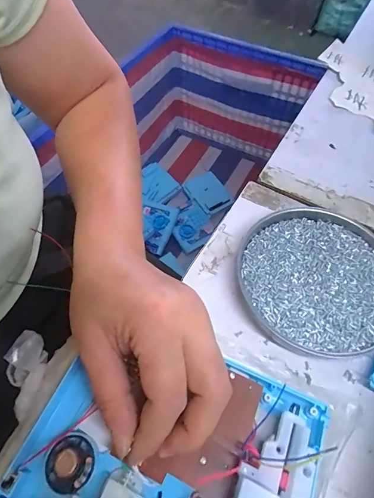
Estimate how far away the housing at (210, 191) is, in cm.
118.5
